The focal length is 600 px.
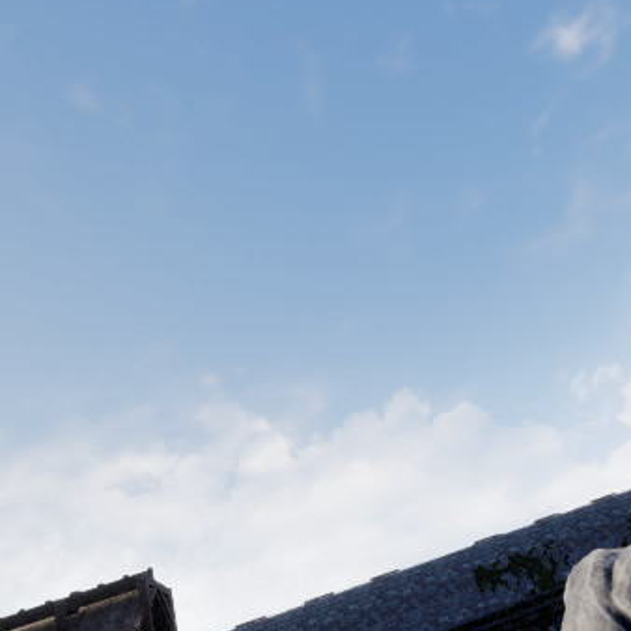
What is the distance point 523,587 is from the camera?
20.3 m

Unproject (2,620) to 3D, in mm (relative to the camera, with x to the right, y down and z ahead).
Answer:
(-11938, 12144, 24716)

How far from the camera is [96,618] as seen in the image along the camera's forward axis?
23.3 meters

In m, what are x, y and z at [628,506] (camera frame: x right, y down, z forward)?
(12.53, 7.64, 21.37)

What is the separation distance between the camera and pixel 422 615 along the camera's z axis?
20289mm

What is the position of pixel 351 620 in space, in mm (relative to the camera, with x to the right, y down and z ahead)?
(1412, 11088, 20579)

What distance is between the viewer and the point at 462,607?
20209 mm

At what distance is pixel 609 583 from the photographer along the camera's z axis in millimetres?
3941

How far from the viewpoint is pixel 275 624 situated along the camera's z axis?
2095cm

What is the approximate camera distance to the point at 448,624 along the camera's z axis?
19950mm

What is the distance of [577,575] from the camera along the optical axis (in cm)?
443

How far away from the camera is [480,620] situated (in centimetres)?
1985
